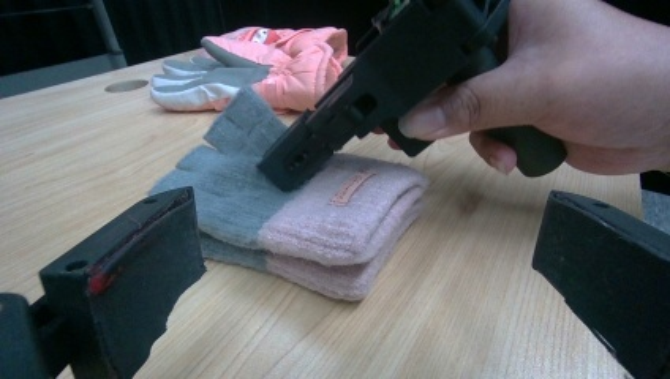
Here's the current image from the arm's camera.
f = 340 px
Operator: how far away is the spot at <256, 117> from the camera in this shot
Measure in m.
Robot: About 0.214 metres from the camera.
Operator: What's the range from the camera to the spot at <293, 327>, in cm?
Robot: It's roughly 14.7 centimetres from the lens.
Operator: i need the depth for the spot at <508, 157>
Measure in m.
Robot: About 0.177 metres.
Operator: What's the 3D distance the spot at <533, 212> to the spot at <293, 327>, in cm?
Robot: About 15.7 centimetres apart.
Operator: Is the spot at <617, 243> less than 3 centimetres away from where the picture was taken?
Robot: no
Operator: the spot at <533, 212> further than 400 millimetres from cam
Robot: no
